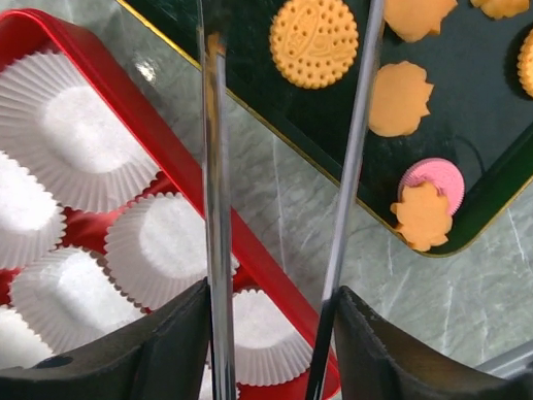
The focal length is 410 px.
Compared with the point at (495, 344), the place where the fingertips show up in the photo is higher.
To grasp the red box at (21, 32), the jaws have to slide left.
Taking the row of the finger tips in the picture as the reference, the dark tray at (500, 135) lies above it.
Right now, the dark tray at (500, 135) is 0.205 m from the gripper tips.
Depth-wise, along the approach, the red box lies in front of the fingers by 0.095 m.
